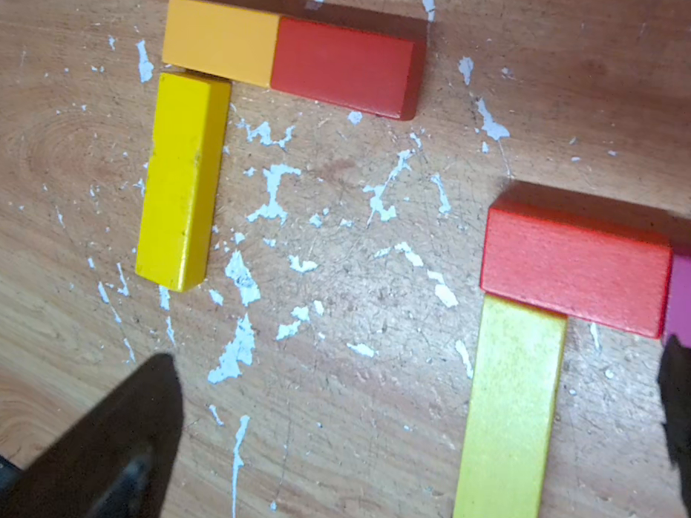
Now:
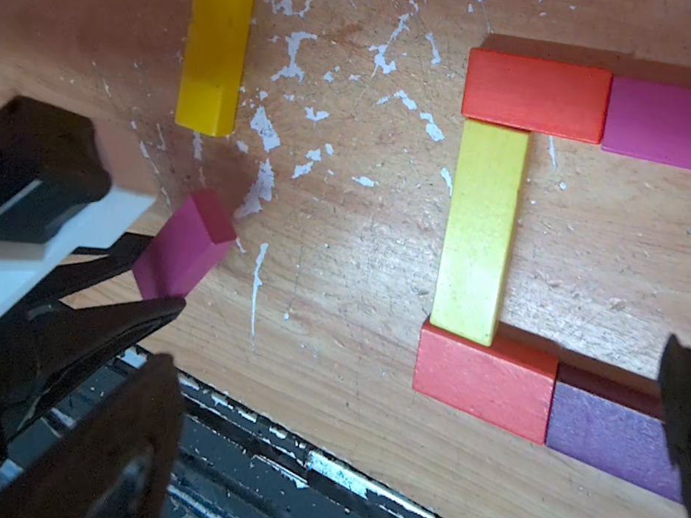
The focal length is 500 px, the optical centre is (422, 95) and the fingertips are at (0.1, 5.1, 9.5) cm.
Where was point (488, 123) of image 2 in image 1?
[513, 301]
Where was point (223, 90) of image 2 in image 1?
[190, 237]
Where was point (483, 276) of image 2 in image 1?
[515, 492]
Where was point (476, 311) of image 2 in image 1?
out of view
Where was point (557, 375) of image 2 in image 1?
out of view
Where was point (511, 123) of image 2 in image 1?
[542, 303]
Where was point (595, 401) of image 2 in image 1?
out of view
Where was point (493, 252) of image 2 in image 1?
[527, 458]
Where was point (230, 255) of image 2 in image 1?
[205, 425]
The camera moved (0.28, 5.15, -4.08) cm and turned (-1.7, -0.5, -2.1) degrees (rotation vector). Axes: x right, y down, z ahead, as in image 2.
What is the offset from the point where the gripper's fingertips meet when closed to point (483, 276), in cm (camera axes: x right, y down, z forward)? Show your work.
Match in image 1: (515, 492)
Lens distortion: small
Corrected for the turn = (515, 492) rotated by (1.7, 0.5, 2.1) degrees = (503, 472)
Disparity in y = 472 - 276 = 196 px
Pixels from centre = 472 - 95 = 377 px
Depth = (focal length * move down - pixels from centre * move ahead) / disparity = (500 * 5.15 - 377 * (-4.08)) / 196 = (2575 - (-1538.16)) / 196 = 4113.16 / 196 = 21.0 cm
Right of the camera ≈ 2.6 cm
Down from the camera ≈ 7.1 cm
Offset = (right, down, depth) - fingertips = (2.6, 7.1, 21.0) - (0.1, 5.1, 9.5) = (2.5, 2.0, 11.5) cm
Between the fingers? no
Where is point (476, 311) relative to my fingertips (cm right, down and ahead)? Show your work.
Match in image 1: out of view, so can't triangulate
Depth ≈ 22.0 cm
Right of the camera ≈ 2.4 cm
Down from the camera ≈ 8.9 cm
Offset = (right, down, depth) - fingertips = (2.4, 8.9, 22.0) - (0.1, 5.1, 9.5) = (2.3, 3.8, 12.5) cm
Between the fingers? no
